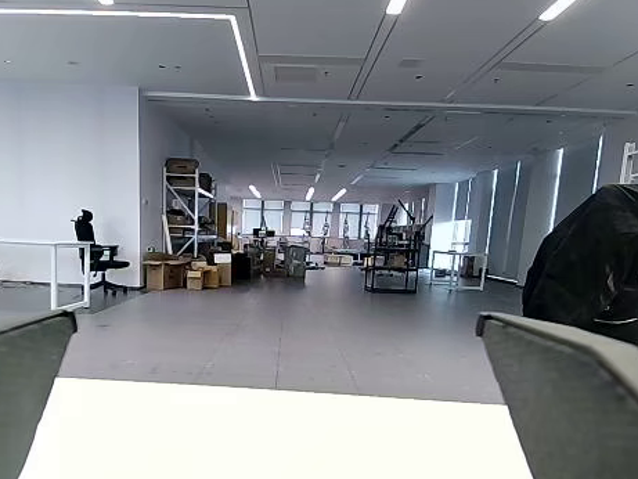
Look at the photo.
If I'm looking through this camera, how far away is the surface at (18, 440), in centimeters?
about 6.8 cm
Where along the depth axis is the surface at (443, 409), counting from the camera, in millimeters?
about 399 mm
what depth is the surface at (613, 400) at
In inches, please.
about 2.4 in
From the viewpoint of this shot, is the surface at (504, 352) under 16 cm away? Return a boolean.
true
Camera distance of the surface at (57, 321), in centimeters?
about 8.4 cm
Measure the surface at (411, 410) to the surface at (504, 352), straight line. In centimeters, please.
about 33.3 cm
